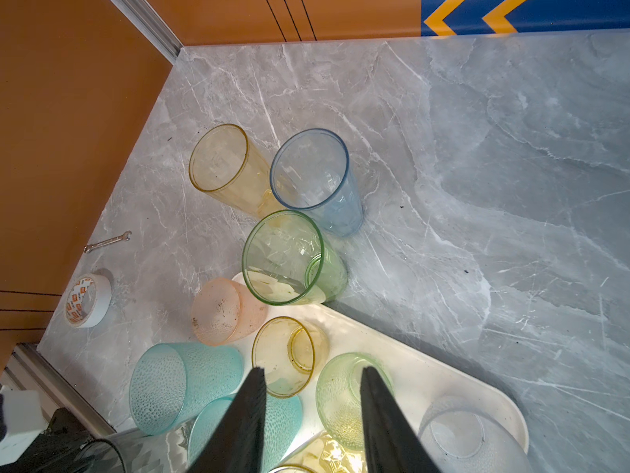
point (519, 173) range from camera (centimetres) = 31.7
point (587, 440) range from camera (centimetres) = 24.4
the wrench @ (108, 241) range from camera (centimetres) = 55.1
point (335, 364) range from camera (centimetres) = 25.9
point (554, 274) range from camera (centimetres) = 28.1
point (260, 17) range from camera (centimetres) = 52.4
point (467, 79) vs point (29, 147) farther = point (29, 147)
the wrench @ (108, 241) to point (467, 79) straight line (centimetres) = 70.3
